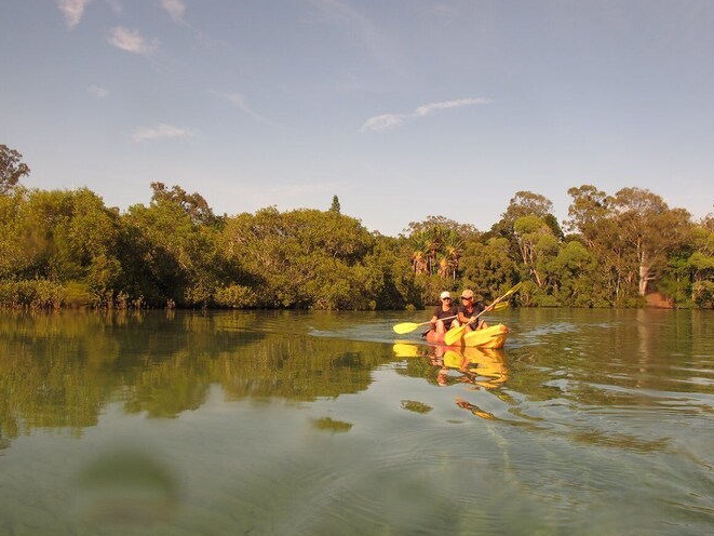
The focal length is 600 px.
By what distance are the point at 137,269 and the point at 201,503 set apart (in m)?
30.1

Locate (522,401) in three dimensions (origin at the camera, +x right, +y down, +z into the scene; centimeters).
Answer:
(203, 163, 738)

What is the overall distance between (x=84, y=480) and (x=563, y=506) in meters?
3.25

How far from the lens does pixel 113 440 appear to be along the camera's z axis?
17.3 feet

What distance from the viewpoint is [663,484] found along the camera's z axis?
14.1 feet

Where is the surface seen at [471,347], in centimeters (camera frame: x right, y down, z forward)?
(268, 186, 1411)

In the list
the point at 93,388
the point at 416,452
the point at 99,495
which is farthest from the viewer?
the point at 93,388

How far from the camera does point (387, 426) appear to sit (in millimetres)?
5987

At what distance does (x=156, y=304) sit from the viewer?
32.5 meters

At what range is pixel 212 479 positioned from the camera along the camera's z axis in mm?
4358

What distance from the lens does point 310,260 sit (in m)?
37.9

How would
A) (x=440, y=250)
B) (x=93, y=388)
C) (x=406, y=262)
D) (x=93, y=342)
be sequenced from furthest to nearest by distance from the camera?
(x=440, y=250)
(x=406, y=262)
(x=93, y=342)
(x=93, y=388)

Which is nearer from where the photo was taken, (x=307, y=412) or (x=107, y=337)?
(x=307, y=412)

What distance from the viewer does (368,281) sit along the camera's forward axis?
127 ft

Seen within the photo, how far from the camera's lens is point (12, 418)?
598cm

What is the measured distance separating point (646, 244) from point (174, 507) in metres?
60.2

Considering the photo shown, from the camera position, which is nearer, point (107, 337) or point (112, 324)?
point (107, 337)

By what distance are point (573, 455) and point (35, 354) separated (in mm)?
9790

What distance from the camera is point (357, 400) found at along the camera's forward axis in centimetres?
739

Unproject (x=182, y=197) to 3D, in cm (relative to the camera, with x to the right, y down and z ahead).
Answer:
(-1747, -707, 6059)

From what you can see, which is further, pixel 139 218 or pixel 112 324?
pixel 139 218

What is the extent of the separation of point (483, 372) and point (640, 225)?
174ft

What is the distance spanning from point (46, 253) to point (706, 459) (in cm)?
2957
